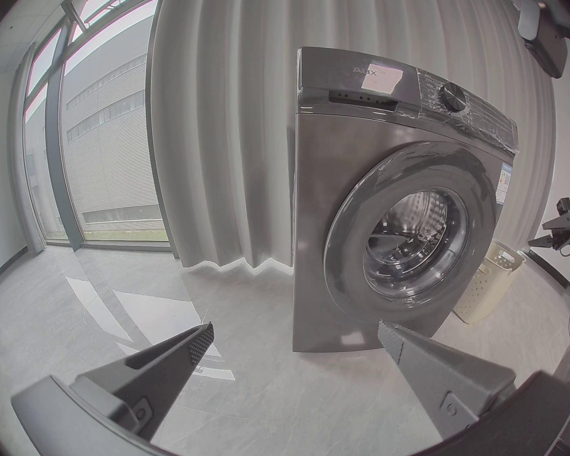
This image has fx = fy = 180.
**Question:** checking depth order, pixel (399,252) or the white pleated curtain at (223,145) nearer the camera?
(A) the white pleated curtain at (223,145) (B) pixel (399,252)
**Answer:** B

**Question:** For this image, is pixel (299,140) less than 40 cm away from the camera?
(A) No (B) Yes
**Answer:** B

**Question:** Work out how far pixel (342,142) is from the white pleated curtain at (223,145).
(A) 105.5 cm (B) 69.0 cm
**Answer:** B

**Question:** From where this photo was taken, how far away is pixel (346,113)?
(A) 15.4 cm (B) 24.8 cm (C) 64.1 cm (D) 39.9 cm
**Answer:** B

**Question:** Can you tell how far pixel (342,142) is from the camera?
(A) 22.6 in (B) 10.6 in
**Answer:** B

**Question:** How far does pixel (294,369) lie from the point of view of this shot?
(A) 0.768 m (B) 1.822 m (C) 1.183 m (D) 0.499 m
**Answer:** D

